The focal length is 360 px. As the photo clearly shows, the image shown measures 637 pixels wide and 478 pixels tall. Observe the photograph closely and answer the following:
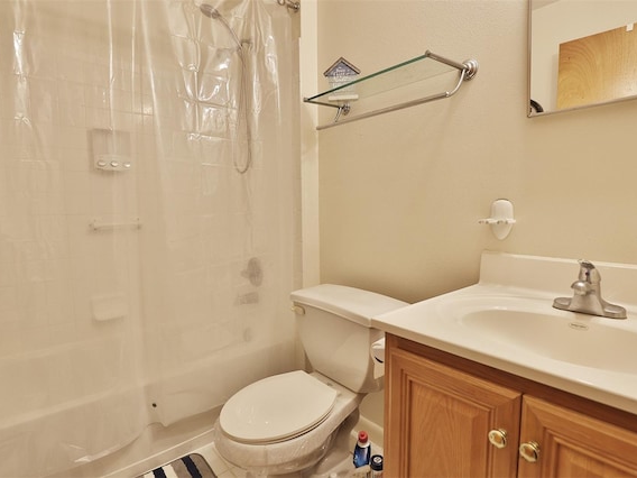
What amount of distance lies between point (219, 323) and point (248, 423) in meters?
0.51

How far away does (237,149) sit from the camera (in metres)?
1.58

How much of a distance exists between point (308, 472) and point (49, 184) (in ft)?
4.68

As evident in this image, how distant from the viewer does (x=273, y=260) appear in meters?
1.70

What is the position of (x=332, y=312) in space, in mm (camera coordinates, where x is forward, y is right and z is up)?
(1297, 51, -268)

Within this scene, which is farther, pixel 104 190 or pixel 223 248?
pixel 223 248

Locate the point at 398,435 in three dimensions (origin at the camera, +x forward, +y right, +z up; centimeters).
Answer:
(81, 18, -45)

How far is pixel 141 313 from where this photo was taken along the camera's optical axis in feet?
4.57

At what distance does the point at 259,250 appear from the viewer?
5.44 ft

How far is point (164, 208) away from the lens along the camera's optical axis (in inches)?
54.5

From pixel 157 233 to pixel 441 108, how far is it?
1.15 m

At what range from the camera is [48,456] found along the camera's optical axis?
1.21 m

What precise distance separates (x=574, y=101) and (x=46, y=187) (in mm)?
1628

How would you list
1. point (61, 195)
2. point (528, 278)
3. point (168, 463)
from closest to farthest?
point (528, 278) < point (61, 195) < point (168, 463)

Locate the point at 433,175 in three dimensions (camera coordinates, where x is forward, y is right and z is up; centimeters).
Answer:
(126, 41, 22)

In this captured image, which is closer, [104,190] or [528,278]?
[528,278]

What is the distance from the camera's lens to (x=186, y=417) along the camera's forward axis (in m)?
1.53

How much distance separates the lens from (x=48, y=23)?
1.17 meters

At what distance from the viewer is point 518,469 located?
620 millimetres

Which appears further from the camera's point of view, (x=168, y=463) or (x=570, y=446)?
(x=168, y=463)

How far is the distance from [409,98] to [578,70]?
1.75ft

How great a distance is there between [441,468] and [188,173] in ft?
4.26

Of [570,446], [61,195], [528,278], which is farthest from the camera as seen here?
[61,195]
